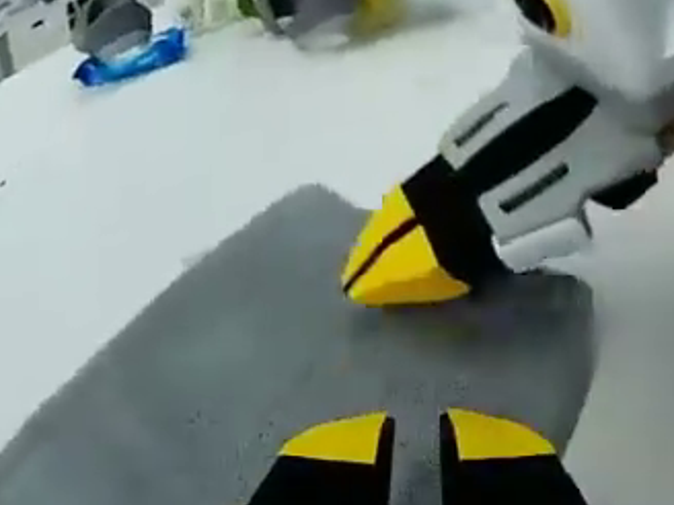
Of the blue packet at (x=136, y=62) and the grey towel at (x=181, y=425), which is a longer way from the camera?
The blue packet.
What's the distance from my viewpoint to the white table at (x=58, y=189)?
~0.329 metres.
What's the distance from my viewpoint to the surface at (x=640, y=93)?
~0.093 metres.
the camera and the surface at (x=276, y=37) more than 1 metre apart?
No.
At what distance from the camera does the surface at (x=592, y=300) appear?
~0.198 metres.
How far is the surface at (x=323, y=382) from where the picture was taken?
~0.184 metres.
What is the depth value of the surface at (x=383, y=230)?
~0.178 metres.
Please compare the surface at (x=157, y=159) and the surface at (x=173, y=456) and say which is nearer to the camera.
The surface at (x=173, y=456).
